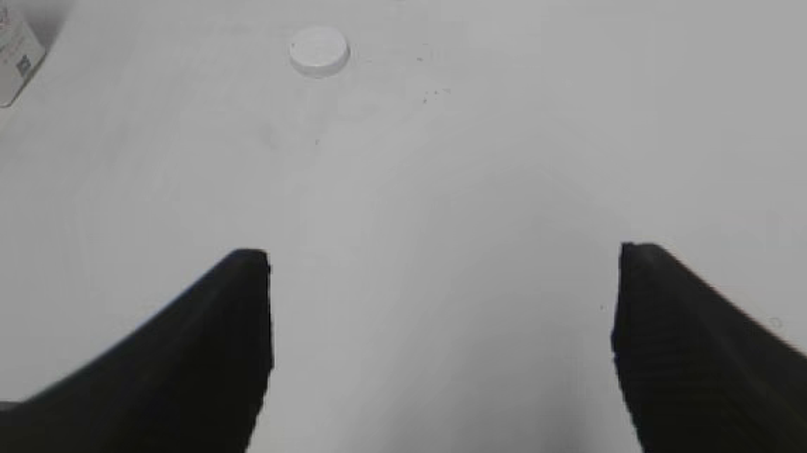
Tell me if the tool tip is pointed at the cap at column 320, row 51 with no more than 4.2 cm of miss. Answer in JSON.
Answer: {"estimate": false}
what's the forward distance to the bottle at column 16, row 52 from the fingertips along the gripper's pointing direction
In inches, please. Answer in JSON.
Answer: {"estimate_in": 13.2}
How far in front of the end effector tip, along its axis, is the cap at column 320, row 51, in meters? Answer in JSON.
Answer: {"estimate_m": 0.362}
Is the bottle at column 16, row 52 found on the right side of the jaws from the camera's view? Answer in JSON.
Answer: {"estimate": false}
